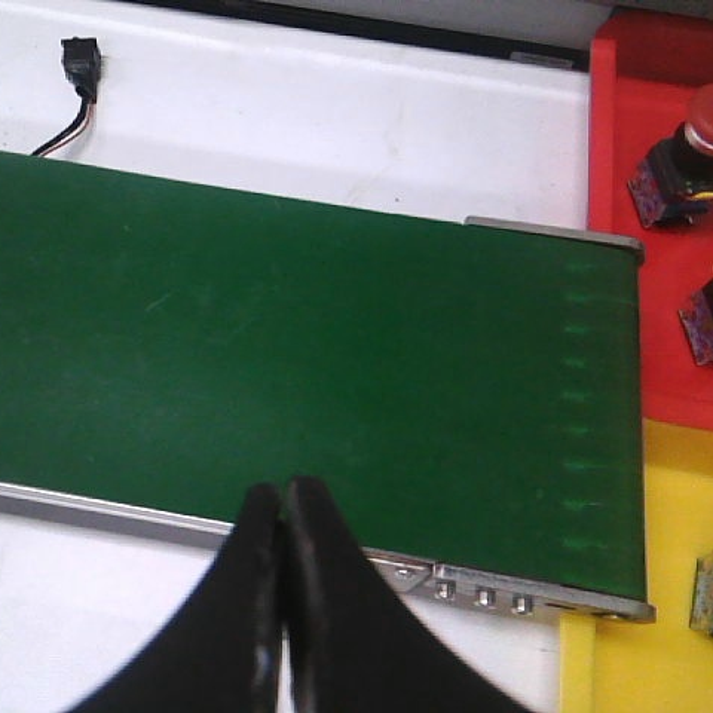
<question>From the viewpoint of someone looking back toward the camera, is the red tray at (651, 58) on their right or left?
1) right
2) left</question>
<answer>2</answer>
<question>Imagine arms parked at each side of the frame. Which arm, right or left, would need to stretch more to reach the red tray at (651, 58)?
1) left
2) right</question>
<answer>1</answer>
